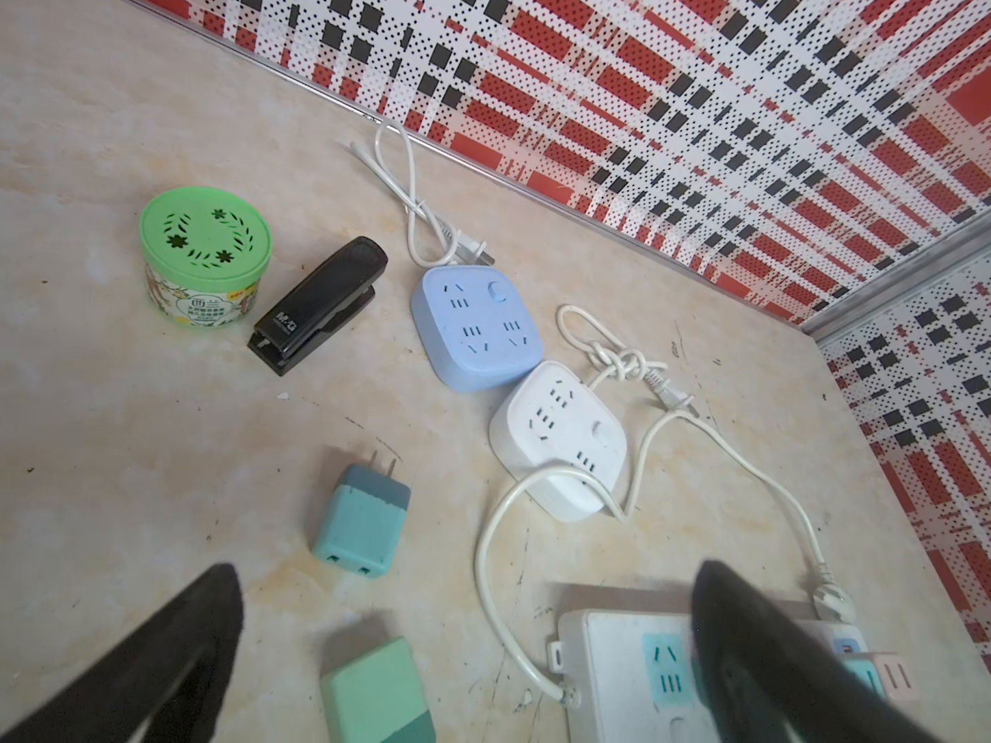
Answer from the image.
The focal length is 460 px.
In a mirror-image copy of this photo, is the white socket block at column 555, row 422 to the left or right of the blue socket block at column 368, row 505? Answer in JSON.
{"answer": "left"}
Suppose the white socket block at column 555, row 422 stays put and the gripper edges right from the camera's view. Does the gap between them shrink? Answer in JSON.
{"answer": "yes"}
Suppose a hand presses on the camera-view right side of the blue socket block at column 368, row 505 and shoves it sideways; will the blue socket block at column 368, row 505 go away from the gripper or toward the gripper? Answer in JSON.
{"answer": "away from the gripper"}
